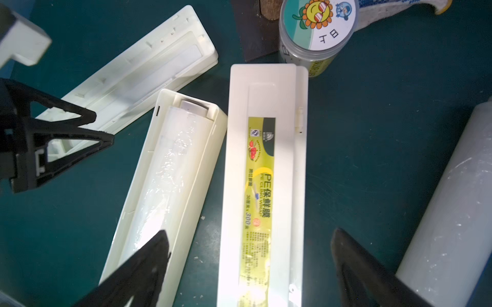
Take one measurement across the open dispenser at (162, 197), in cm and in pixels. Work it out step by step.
Real span ~ 10.1 cm
Endpoints: (130, 187), (201, 210)
Span in the image = sqrt((201 - 130)**2 + (210 - 187)**2) = 75 px
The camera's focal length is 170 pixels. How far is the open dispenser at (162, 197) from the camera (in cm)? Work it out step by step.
Depth = focal length * real span / span in the image = 170 * 10.1 / 75 = 22.9 cm
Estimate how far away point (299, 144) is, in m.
0.185
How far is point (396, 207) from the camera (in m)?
0.239
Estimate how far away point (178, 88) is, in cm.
30.0
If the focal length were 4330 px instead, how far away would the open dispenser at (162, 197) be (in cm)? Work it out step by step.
Depth = focal length * real span / span in the image = 4330 * 10.1 / 75 = 583.1 cm
